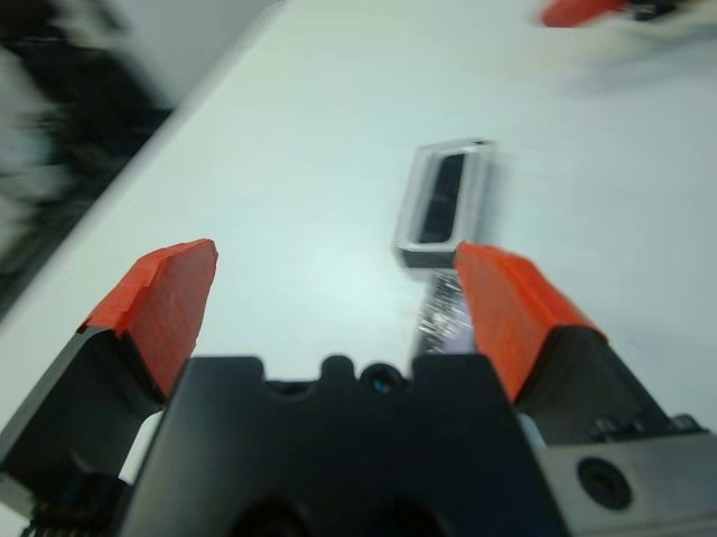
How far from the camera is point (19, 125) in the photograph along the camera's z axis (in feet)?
6.831

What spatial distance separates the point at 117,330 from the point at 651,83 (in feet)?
1.206

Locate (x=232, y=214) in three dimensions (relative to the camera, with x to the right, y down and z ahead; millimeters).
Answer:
(-122, -79, 388)

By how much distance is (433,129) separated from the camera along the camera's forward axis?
32.0 centimetres

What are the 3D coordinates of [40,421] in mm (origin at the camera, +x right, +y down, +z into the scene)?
(-52, 24, 57)

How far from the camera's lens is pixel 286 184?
0.376 meters

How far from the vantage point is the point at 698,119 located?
212 millimetres

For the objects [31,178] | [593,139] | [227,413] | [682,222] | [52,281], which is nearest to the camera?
[227,413]

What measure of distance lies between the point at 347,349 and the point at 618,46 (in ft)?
1.134

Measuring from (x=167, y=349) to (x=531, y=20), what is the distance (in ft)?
1.528

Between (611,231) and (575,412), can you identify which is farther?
(611,231)

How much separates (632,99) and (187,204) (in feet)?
1.535

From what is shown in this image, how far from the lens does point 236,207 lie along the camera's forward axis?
39.2cm

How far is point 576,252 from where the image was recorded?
0.201 meters

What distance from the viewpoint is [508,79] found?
315mm

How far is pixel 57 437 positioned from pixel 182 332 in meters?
0.041

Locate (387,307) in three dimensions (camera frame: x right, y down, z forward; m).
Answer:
(0.034, 0.017, 0.235)

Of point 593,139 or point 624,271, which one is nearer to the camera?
point 624,271

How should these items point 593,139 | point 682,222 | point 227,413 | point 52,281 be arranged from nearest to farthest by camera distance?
point 227,413 < point 682,222 < point 593,139 < point 52,281

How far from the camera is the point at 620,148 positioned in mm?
226

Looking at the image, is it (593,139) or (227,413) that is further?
(593,139)

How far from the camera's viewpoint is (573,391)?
7.2 centimetres

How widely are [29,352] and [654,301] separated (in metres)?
0.607
